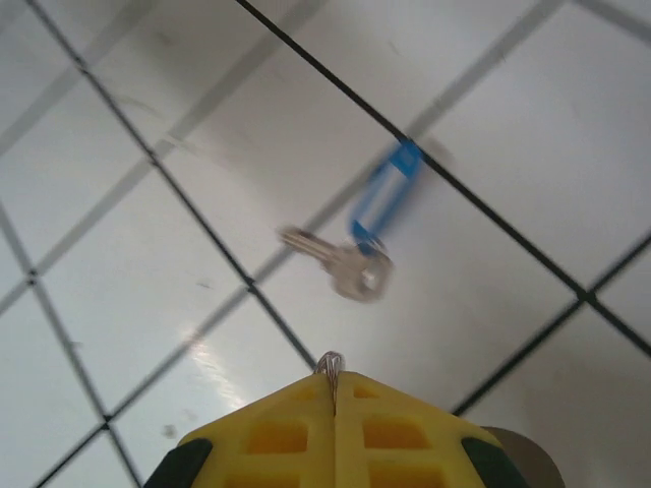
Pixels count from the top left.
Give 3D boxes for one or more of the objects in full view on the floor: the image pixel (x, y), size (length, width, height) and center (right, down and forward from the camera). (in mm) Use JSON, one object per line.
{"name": "blue key tag", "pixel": [385, 191], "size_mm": [46, 20, 22], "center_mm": [24, -21, 173]}

